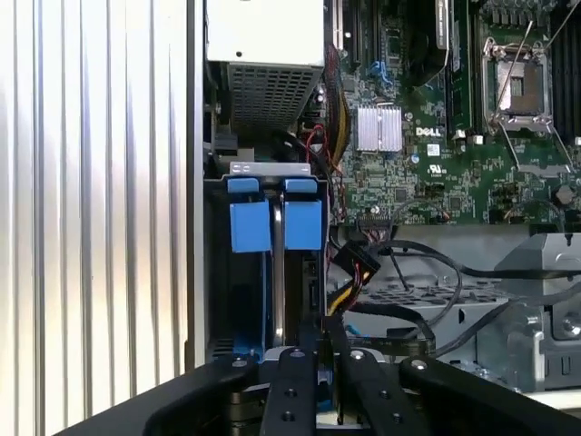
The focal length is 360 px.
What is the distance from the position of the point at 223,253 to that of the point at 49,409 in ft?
0.661

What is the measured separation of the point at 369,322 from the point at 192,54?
20.6 cm

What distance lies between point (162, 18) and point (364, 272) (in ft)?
1.019

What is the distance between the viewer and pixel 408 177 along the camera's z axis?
0.353 meters

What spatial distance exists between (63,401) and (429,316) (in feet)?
1.046

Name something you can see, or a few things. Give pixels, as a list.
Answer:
- disk wire (327,322)

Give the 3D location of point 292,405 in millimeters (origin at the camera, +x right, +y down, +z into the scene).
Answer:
(1, 42, 82)

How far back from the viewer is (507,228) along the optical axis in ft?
1.251

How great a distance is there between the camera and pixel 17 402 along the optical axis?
30.5cm

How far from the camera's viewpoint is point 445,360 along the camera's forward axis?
0.267m

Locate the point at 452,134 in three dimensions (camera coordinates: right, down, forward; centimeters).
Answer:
(16.0, -8.7, 35.3)

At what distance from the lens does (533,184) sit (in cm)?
37.5

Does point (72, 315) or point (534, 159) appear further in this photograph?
point (534, 159)

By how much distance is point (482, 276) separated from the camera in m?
0.331

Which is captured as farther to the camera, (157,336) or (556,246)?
(157,336)

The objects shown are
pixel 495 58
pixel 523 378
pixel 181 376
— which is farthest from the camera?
pixel 495 58

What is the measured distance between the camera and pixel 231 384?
0.321ft

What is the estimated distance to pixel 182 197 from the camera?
0.339 meters
